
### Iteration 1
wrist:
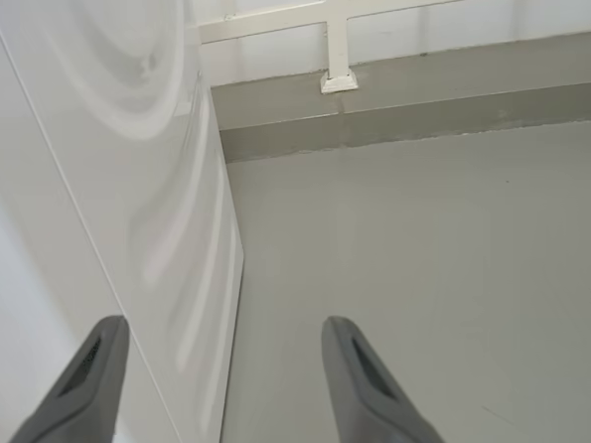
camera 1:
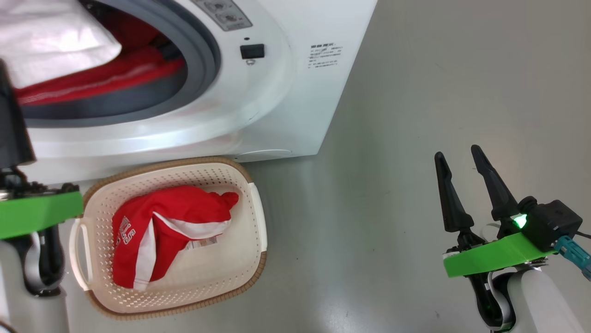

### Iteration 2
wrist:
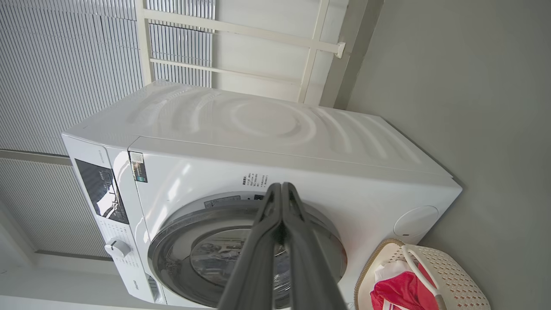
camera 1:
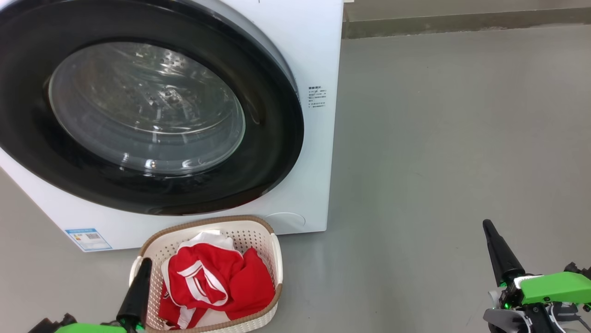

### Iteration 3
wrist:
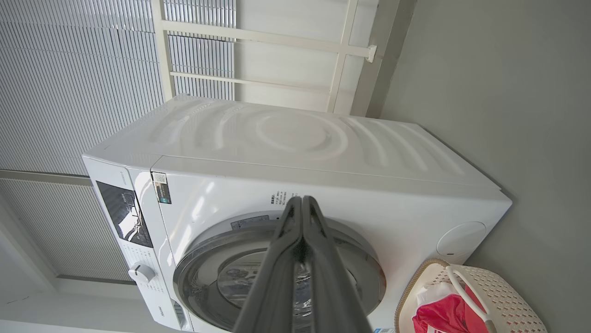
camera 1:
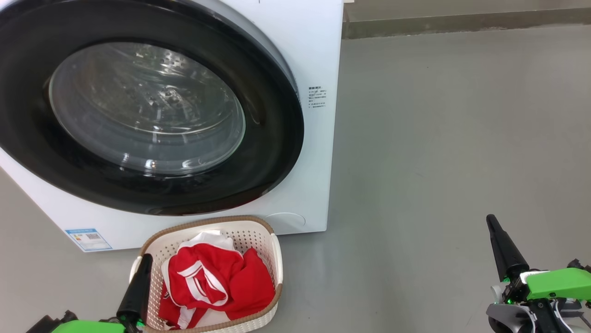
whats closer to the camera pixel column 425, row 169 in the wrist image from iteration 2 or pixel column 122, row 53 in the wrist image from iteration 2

Pixel column 425, row 169 in the wrist image from iteration 2

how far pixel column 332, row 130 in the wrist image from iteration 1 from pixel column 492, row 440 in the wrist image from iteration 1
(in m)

0.648 m

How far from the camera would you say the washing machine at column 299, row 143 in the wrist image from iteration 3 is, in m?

0.512 m

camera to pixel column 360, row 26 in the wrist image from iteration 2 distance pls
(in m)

1.036 m

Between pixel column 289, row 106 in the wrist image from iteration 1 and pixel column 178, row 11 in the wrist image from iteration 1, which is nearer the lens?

Pixel column 178, row 11 in the wrist image from iteration 1

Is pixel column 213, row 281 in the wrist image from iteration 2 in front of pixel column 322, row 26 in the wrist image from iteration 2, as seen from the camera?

Yes

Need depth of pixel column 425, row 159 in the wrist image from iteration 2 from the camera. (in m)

0.521 m

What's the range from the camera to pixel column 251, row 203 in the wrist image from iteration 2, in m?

0.422 m

